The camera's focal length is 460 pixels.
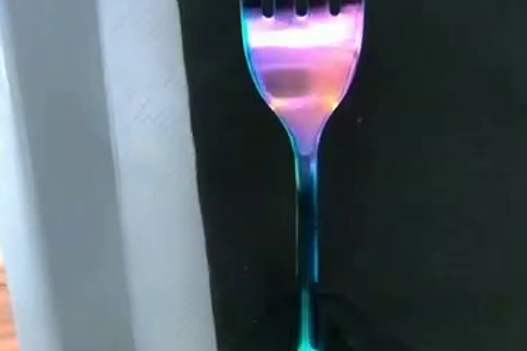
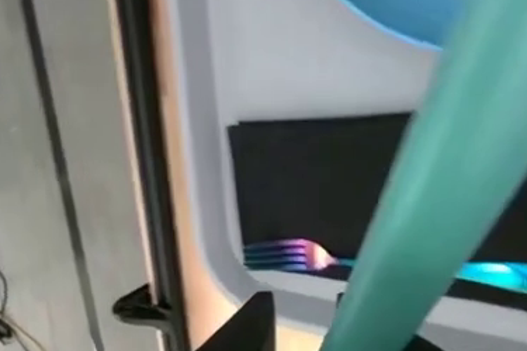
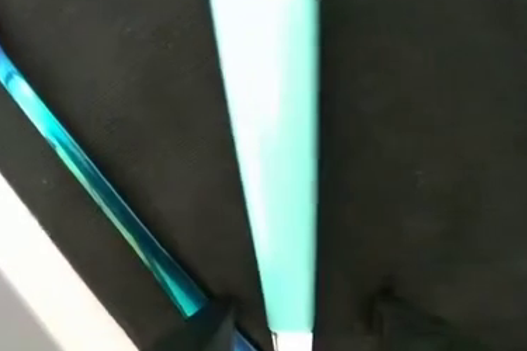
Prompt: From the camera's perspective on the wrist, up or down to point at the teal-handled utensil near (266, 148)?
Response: up

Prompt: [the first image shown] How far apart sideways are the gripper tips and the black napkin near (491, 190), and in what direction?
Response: 4.2 centimeters to the right

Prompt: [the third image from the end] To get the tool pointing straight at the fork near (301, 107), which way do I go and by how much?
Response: 0.3 centimeters to the left / 4.8 centimeters up

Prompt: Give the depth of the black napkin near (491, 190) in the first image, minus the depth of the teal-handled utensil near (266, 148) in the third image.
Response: 2.7 centimeters

